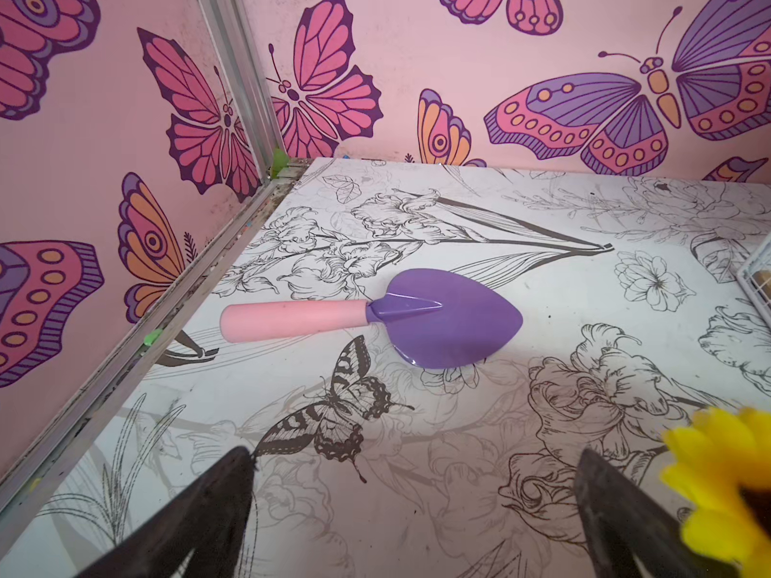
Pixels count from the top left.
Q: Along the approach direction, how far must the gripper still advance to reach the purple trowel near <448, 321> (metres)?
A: 0.12 meters
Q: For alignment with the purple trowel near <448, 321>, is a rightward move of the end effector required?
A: yes
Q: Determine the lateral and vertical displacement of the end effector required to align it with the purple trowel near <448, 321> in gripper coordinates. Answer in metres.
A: right by 0.02 meters / down by 0.03 meters
